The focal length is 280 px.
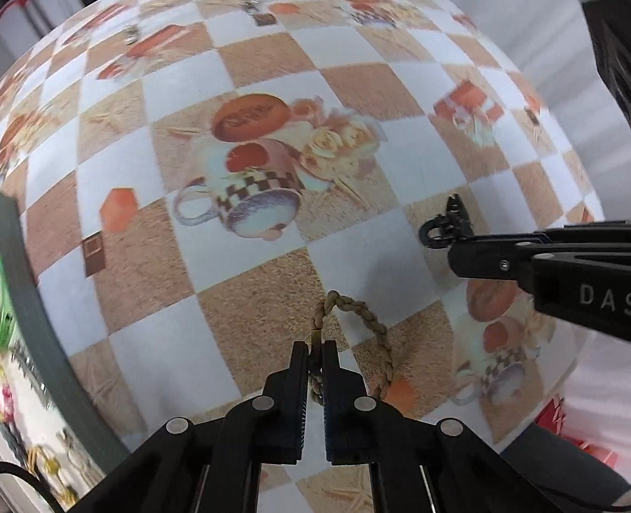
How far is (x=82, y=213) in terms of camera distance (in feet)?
0.454

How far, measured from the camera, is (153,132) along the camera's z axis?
15.6cm

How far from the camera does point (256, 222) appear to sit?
0.153 meters

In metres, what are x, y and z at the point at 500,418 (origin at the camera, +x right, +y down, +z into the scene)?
(0.139, 0.117, 0.146)

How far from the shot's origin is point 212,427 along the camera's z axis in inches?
2.69

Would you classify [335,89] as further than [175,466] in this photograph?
Yes

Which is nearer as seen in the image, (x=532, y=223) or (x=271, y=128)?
(x=271, y=128)

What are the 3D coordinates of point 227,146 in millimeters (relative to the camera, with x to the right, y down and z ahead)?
(-56, -71, 161)

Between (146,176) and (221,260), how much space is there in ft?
0.260

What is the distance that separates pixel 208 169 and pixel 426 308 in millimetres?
159

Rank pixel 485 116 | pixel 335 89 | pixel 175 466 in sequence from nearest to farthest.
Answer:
pixel 175 466
pixel 335 89
pixel 485 116

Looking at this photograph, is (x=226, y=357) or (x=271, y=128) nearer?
(x=226, y=357)

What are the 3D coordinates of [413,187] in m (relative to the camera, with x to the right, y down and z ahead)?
(0.065, -0.047, 0.174)

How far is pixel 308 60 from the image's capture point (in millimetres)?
185

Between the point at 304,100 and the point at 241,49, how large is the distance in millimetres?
84

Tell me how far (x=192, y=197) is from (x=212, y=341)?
0.085m

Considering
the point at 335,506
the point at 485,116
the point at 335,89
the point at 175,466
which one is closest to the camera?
the point at 175,466

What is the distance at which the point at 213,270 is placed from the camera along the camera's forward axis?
0.477 ft

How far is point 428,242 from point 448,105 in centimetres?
15.1

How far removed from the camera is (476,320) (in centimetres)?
16.3

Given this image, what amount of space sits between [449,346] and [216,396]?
0.477 feet

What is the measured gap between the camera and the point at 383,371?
0.484 feet

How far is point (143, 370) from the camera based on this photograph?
12.8 cm
